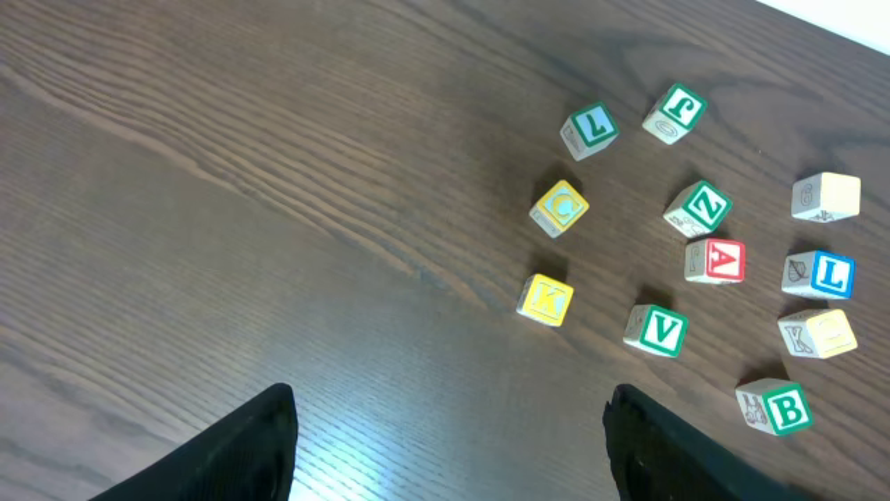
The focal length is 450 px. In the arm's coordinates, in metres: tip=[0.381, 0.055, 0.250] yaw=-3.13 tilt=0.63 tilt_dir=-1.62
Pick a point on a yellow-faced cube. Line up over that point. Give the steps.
Yellow-faced cube: at (561, 208)
Where the gripper would land: (432, 353)
Error right in the picture ≈ 0.094 m
Error up in the picture ≈ 0.108 m
Picture right, in the arm's axes = (cos(yaw), sin(yaw)) = (cos(-3.13), sin(-3.13)) = (-1.000, -0.012)
Picture up, in the arm's axes = (-sin(yaw), cos(yaw)) = (0.012, -1.000)
Move = error right × picture right + error up × picture up = 0.094 × (-1.000, -0.012) + 0.108 × (0.012, -1.000) = (-0.093, -0.109) m
Target = tip + move = (0.381, 0.055) + (-0.093, -0.109) = (0.288, -0.054) m
Length of the move = √((-0.093)² + (-0.109)²) = 0.143 m
Lined up already (within 0.02 m)? 0.143 ≥ 0.02, so no
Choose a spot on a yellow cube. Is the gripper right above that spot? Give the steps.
Yellow cube: at (816, 333)
Where the gripper would land: (432, 353)
Error right in the picture ≈ 0.280 m
Error up in the picture ≈ 0.016 m
Picture right, in the arm's axes = (cos(yaw), sin(yaw)) = (cos(-3.13), sin(-3.13)) = (-1.000, -0.012)
Picture up, in the arm's axes = (-sin(yaw), cos(yaw)) = (0.012, -1.000)
Move = error right × picture right + error up × picture up = 0.280 × (-1.000, -0.012) + 0.016 × (0.012, -1.000) = (-0.280, -0.019) m
Target = tip + move = (0.381, 0.055) + (-0.280, -0.019) = (0.101, 0.036) m
Length of the move = √((-0.280)² + (-0.019)²) = 0.281 m
Lined up (within 0.02 m)? 0.281 ≥ 0.02, so no
